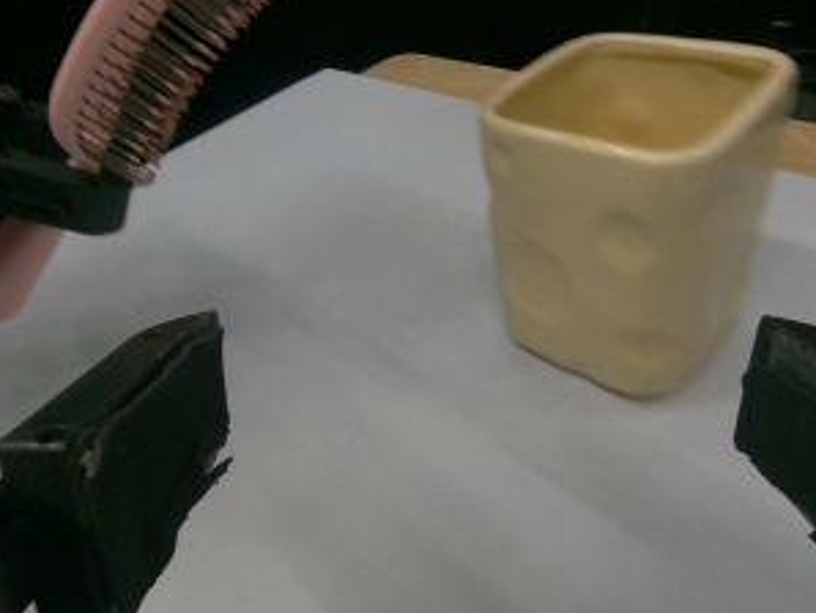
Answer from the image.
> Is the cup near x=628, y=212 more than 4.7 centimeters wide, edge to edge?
yes
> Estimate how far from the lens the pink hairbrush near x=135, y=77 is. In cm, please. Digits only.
17.8
